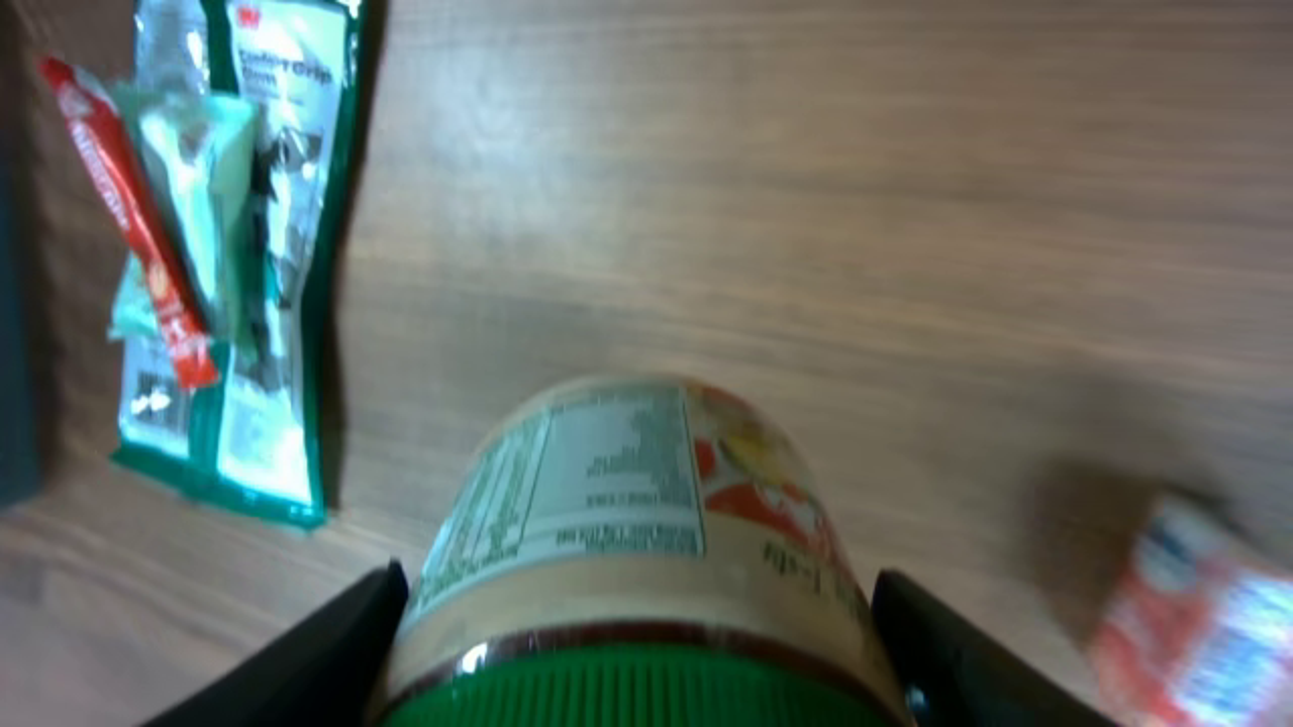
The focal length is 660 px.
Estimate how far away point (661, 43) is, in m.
0.25
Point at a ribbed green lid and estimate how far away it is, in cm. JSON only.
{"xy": [617, 685], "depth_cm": 5.9}
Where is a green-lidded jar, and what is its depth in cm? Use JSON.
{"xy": [639, 596], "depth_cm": 6.5}
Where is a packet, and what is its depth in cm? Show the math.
Location: (95, 130)
Edge pixels: (68, 66), (207, 384)
Apparent span = sqrt((207 - 68)**2 + (384 - 66)**2) = 347 px
Real span ~ 14.7 cm
Depth = focal length * real span / apparent span = 660 * 14.7 / 347 = 28.0 cm
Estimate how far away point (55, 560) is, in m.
0.44
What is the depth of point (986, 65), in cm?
21.4
